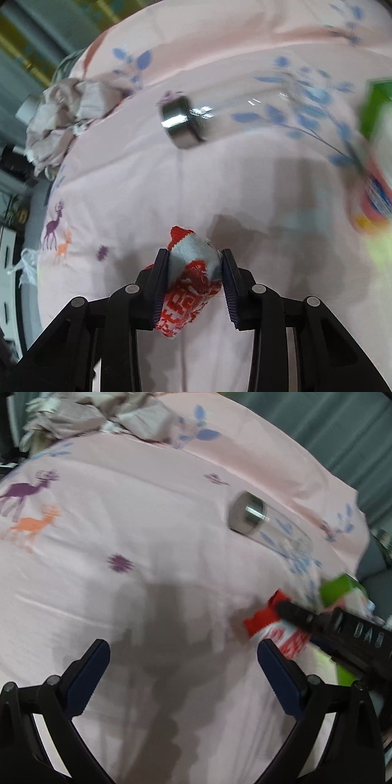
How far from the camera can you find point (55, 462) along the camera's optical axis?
0.609 ft

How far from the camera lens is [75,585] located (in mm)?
145

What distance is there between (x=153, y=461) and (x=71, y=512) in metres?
0.198

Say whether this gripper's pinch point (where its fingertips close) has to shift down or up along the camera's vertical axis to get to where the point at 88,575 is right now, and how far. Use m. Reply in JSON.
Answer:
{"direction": "up", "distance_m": 0.048}

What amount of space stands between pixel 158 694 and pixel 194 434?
55.6cm

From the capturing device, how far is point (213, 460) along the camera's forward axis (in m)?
0.426

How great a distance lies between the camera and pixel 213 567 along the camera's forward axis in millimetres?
229

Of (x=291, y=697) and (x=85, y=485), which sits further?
(x=85, y=485)

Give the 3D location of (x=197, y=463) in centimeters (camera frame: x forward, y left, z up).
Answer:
(35.4, -0.8, 28.3)

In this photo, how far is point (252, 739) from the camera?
14.5cm

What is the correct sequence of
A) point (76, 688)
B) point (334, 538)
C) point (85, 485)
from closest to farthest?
point (76, 688), point (85, 485), point (334, 538)

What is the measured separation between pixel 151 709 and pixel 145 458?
15.08 inches

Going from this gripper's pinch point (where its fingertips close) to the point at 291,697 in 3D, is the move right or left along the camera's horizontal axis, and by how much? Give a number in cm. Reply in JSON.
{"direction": "right", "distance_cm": 5.2}

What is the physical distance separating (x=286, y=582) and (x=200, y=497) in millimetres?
203

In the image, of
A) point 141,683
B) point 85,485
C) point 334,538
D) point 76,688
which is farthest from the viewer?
point 334,538

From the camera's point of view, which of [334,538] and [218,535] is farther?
[334,538]

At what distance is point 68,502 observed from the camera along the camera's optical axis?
0.175 meters

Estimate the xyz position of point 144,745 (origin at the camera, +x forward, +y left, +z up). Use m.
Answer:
(0.108, 0.041, -0.132)

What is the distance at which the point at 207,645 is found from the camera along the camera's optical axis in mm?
178

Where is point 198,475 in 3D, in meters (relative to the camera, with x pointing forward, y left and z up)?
(0.325, -0.008, 0.227)

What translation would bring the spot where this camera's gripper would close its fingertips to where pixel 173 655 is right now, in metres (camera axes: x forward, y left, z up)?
(0.029, 0.013, -0.026)

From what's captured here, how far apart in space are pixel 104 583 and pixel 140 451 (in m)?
0.298

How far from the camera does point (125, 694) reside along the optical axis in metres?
0.125

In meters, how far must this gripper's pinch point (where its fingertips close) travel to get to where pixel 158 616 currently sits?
0.050

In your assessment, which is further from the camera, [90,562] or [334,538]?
[334,538]

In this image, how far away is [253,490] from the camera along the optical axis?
425 mm

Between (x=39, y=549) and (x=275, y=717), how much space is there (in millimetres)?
328
